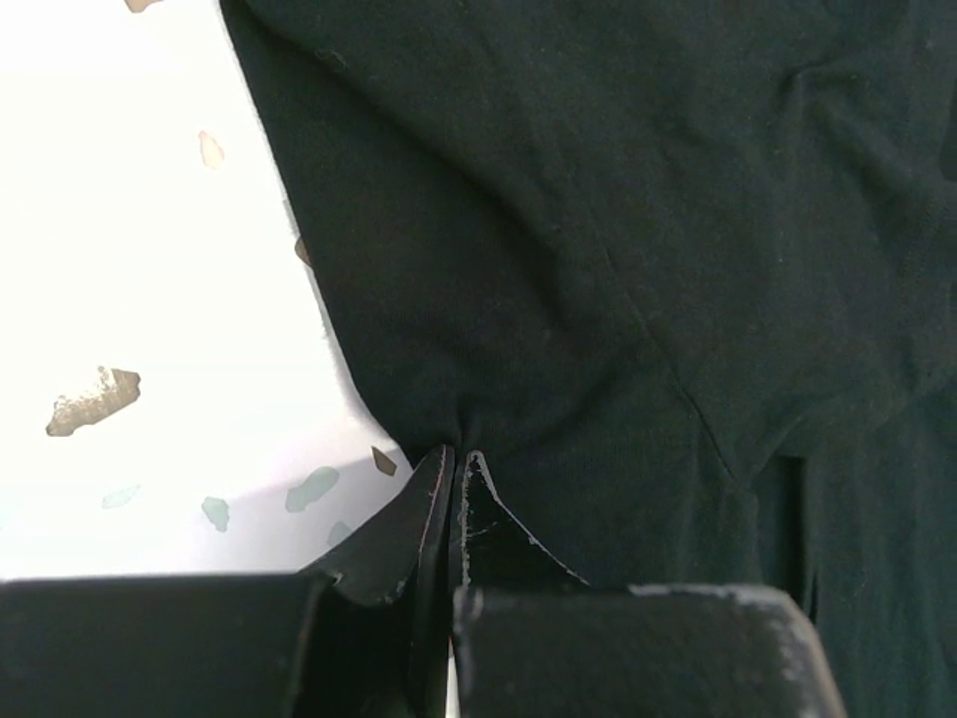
The distance from the fingertips to the black cloth at (633, 246) is eight centimetres.
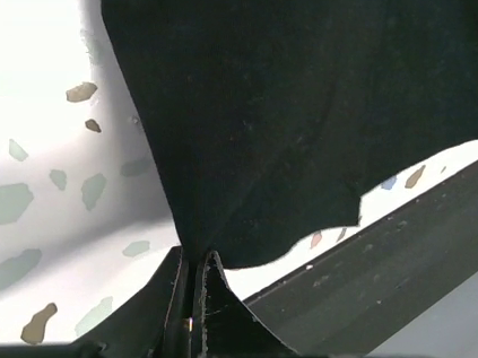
The distance from the fingertips to the black cloth at (305, 50) is nine centimetres.
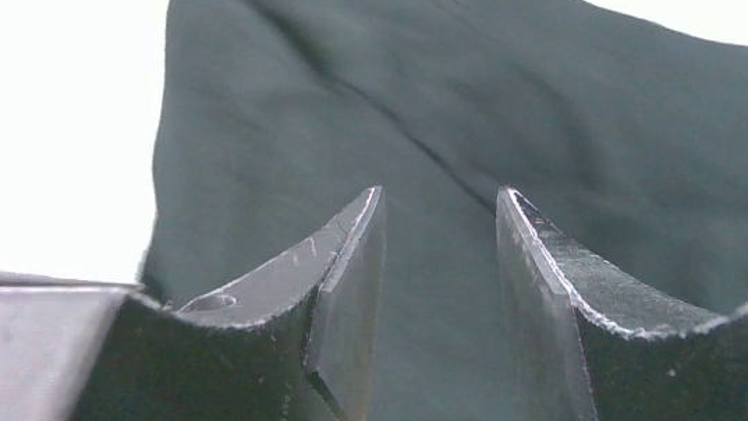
The distance from the fingertips to the black cloth at (351, 56) is eight centimetres.
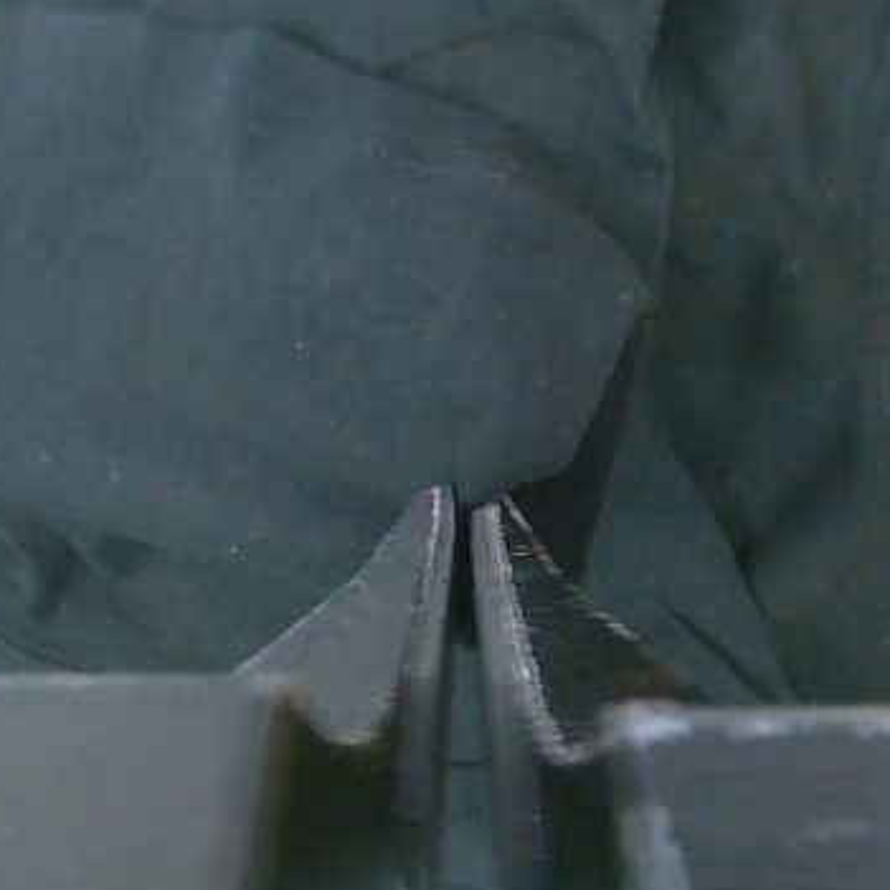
The distance from the fingertips to the black cloth at (72, 315) is eleven centimetres.
